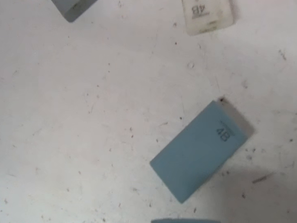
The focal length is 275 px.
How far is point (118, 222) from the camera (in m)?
0.143
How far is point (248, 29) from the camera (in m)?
0.151
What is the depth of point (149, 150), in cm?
14.7
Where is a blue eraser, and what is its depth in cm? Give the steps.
Pixel: (200, 152)
Endpoints: (165, 185), (239, 111)
Size in pixels = sqrt((239 - 165)**2 + (185 - 111)**2) = 105 px
Actual size ~ 5.1 cm
Distance from the camera = focal length * actual size / size in pixels = 275 * 5.1 / 105 = 13.4 cm
